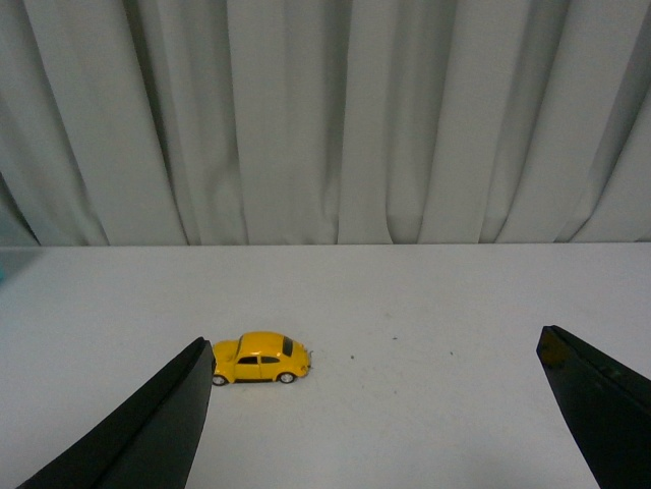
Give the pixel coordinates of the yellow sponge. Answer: can't see any yellow sponge
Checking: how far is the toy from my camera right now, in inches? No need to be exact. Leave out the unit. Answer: 15
